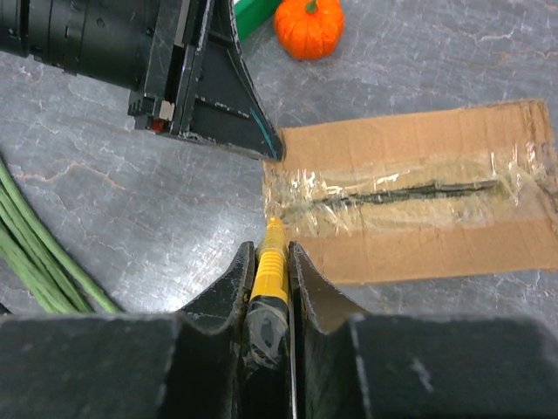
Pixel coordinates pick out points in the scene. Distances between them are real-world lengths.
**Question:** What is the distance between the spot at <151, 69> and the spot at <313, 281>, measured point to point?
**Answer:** 14 cm

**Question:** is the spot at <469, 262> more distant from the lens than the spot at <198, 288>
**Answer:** no

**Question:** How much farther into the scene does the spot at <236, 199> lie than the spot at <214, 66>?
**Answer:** 18 cm

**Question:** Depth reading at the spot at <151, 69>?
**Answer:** 17 cm

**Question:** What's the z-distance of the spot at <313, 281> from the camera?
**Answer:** 10 cm

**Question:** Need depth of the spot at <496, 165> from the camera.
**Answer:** 23 cm

